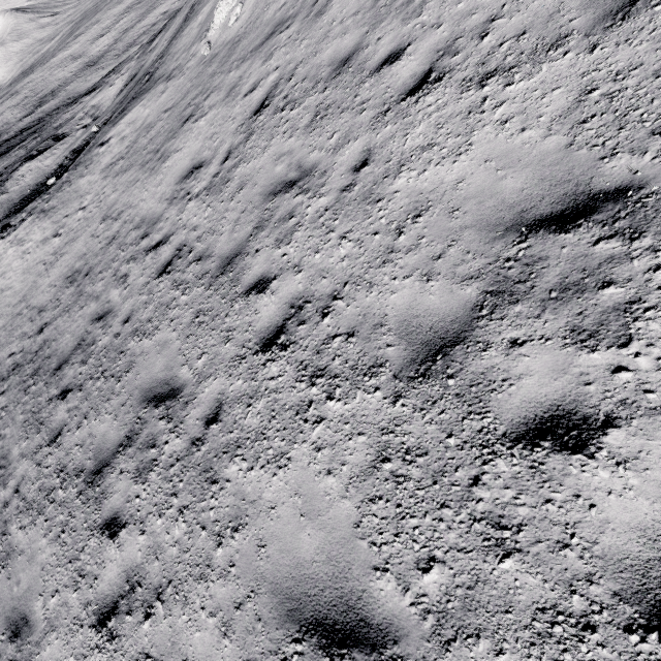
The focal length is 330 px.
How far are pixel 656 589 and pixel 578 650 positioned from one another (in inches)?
23.5

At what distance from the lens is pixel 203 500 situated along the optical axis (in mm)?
4121

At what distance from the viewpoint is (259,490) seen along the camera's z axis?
12.2 feet

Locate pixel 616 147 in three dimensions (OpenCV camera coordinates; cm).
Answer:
(259, -166, 300)

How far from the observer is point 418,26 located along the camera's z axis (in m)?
5.14

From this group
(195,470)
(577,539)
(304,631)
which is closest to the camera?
(577,539)

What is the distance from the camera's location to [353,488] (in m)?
3.16

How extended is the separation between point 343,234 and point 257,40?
822cm

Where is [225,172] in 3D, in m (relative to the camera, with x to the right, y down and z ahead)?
(-2.28, -3.43, 7.19)

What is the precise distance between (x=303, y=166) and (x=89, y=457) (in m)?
6.37

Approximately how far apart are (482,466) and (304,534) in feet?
6.06

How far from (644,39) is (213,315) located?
605 centimetres

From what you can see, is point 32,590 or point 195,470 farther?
point 32,590

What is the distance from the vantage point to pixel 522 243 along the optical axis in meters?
3.14

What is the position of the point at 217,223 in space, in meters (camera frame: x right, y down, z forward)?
(-2.27, -2.15, 6.64)

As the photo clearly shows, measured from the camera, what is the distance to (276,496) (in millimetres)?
3586

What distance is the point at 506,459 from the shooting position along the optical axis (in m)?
2.59

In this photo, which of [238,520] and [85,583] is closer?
[238,520]

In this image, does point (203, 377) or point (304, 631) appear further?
point (203, 377)

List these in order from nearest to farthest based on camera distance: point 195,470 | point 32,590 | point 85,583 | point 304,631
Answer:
point 304,631 → point 195,470 → point 85,583 → point 32,590

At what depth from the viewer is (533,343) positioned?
2.78m

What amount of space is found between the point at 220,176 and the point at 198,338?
398 centimetres

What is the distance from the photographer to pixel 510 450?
102 inches
